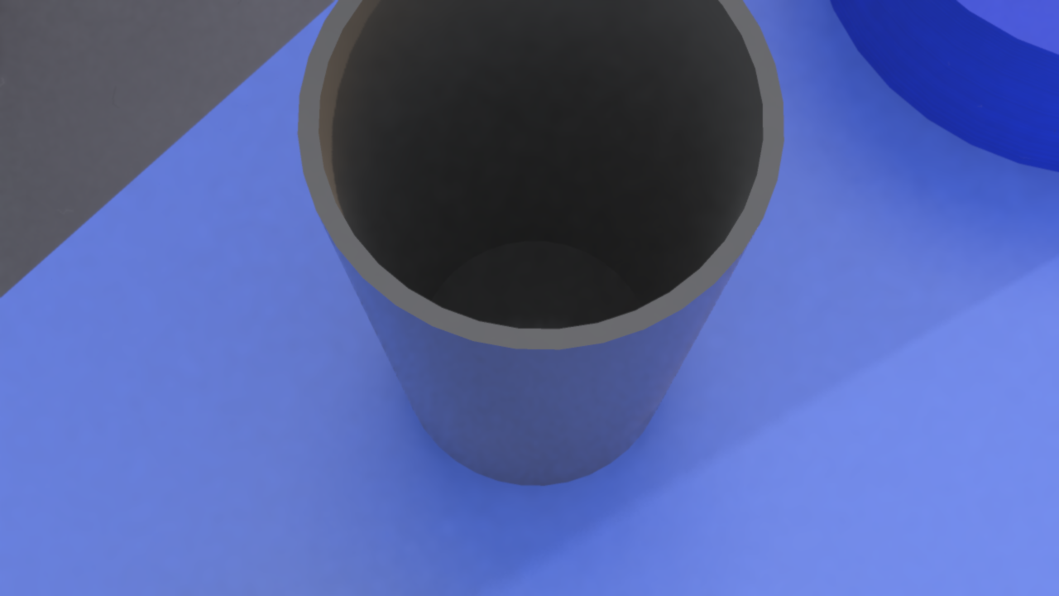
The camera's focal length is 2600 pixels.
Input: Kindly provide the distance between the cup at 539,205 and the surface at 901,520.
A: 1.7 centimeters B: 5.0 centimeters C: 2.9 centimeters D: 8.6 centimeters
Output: D
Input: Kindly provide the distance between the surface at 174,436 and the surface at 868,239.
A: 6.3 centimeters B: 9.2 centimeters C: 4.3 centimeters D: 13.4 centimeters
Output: D
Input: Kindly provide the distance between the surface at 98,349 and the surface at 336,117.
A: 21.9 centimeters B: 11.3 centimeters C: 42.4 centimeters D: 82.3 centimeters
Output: B
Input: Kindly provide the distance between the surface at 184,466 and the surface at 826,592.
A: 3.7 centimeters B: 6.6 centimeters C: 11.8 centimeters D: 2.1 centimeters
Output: C
